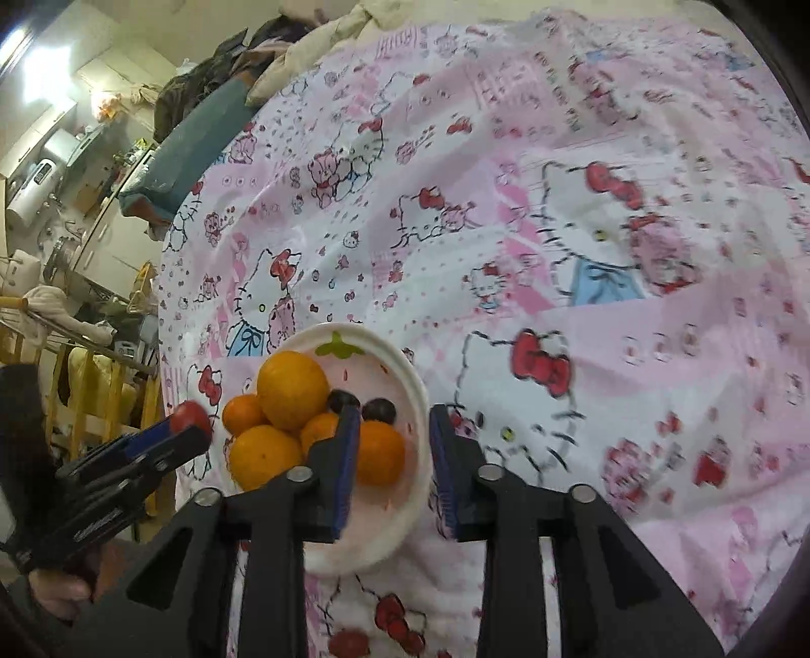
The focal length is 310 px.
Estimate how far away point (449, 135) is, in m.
0.249
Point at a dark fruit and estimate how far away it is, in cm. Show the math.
Position in the image: (380, 410)
Edges: (362, 407), (396, 413)
Size in the image = √((396 − 362)² + (413 − 407)²) = 35 px
True size ≈ 2.4 cm
Distance from the camera = focal length × true size / size in the image = 310 × 2.4 / 35 = 21.3 cm
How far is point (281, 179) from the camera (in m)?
0.335
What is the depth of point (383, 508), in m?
0.194
